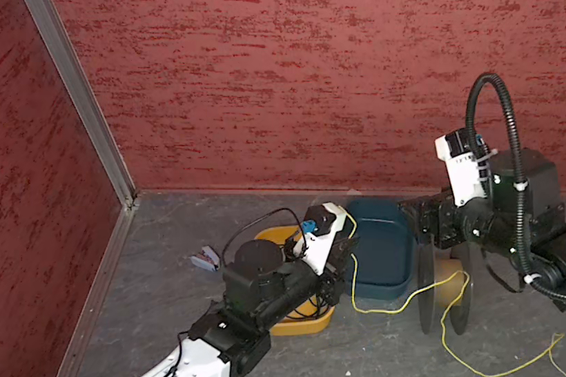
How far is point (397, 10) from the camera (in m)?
0.902
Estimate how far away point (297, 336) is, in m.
0.986
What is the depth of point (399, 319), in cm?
100.6
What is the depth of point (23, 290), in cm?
87.9
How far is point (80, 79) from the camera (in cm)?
101.2
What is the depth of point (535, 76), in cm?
101.3
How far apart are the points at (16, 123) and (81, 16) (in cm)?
23.8
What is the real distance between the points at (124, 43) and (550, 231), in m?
0.866
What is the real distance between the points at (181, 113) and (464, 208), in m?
0.729
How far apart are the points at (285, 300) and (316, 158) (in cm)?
59.9
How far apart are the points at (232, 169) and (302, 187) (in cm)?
18.1
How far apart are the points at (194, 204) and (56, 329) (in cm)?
40.4
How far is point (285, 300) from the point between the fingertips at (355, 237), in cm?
16.1
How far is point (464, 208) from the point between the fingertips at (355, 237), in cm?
19.1
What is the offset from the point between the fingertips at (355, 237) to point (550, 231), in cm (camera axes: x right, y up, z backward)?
20.6, 0.5, 21.8
